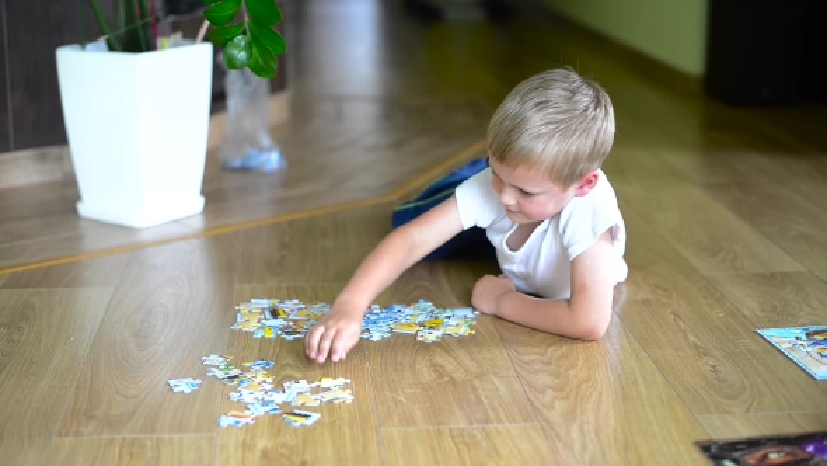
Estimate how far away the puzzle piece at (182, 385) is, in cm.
166.3
